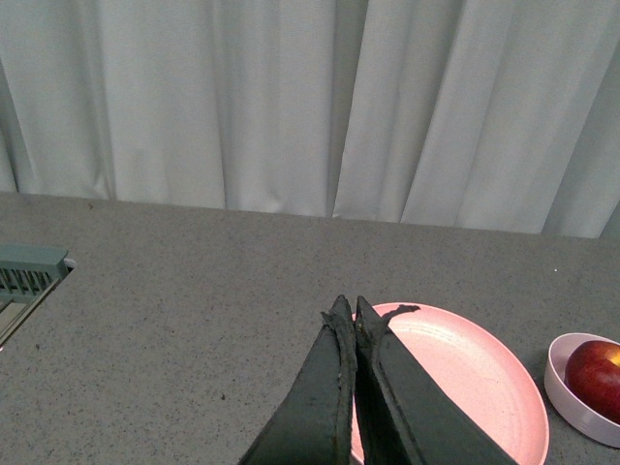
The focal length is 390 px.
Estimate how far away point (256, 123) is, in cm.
64.2
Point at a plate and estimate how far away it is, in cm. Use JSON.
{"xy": [480, 375], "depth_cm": 43.2}
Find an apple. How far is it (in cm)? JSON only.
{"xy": [593, 367], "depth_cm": 38.3}
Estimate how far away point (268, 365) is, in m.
0.44
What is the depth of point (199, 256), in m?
0.60
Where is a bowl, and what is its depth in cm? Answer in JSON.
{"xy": [599, 428], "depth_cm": 37.1}
